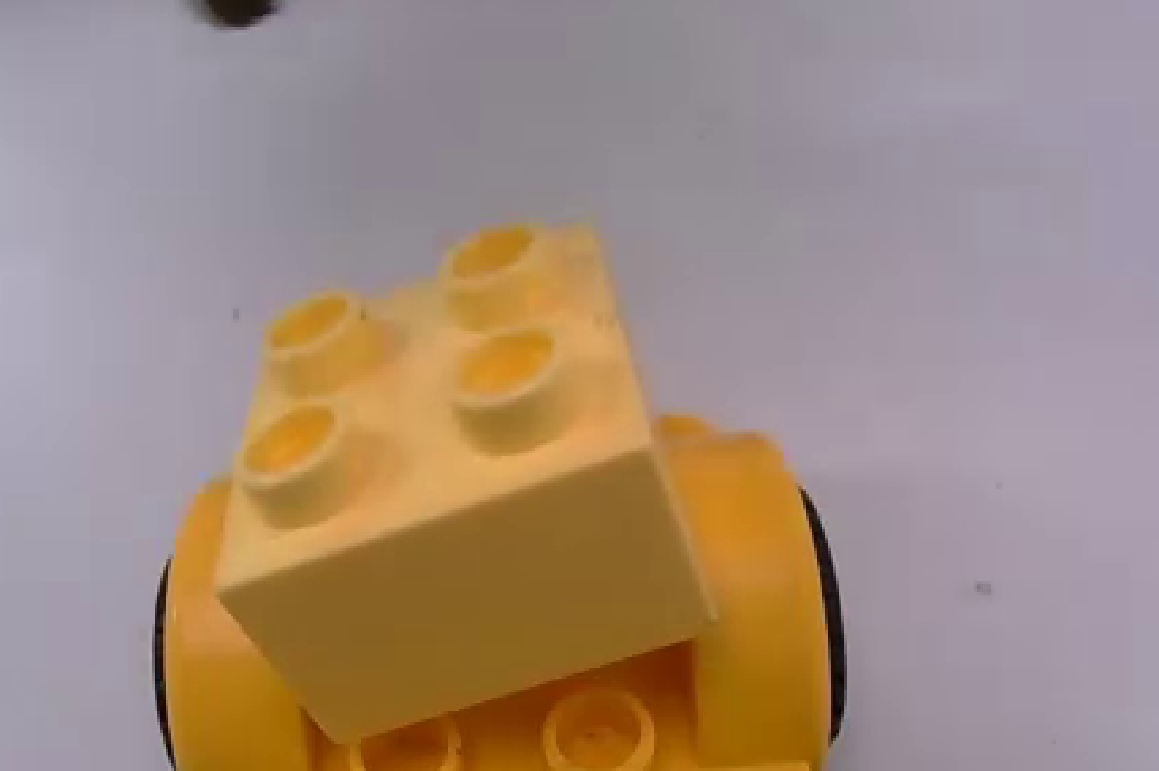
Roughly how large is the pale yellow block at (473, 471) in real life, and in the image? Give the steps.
Real size: about 3.2 cm
Edges: (221, 551), (648, 416)
Size in the image = sqrt((648 - 221)^2 + (551 - 416)^2) = 448 px
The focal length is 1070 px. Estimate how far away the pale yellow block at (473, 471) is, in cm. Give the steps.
Distance from the camera = focal length * real size / size in the image = 1070 * 3.2 / 448 = 7.6 cm
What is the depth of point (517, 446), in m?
0.075
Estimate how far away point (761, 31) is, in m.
0.196
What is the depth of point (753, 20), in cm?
19.9
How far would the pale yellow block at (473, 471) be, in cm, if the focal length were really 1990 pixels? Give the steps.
Distance from the camera = focal length * real size / size in the image = 1990 * 3.2 / 448 = 14.2 cm
